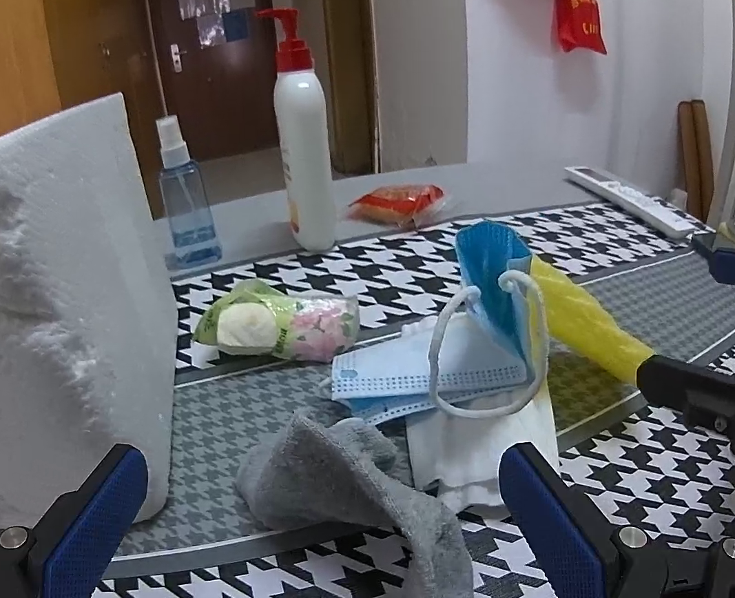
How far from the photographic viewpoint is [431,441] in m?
0.179

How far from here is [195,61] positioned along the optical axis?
9.831 ft

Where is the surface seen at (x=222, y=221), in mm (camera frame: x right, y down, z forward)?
(-149, -82, 418)

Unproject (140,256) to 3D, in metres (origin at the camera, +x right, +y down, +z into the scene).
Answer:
(-0.121, -0.024, 0.205)

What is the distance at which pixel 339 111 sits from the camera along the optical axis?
263.8 centimetres

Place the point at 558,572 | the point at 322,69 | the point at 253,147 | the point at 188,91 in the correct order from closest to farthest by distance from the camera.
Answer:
the point at 558,572
the point at 322,69
the point at 188,91
the point at 253,147

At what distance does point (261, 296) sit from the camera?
0.776 feet

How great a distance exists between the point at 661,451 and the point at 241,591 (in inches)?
8.32

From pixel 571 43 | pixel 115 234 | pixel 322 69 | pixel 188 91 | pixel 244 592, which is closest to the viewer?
pixel 244 592

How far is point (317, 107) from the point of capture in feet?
0.955

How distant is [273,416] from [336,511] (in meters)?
0.085

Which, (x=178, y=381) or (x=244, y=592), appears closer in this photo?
(x=244, y=592)

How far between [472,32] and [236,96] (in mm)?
2767

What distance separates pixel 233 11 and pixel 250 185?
5.561 feet

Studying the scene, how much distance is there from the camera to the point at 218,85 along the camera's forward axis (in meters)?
3.190

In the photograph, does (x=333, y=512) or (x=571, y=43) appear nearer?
(x=333, y=512)

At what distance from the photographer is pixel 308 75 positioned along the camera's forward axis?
286 millimetres

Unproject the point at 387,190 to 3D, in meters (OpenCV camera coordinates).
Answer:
(0.020, -0.105, 0.402)

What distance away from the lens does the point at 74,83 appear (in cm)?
103.4

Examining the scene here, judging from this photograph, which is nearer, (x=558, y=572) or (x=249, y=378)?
(x=558, y=572)

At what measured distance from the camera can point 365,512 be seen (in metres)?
0.132

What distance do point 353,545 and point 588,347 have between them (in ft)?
0.454

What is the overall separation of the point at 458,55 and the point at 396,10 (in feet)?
1.725
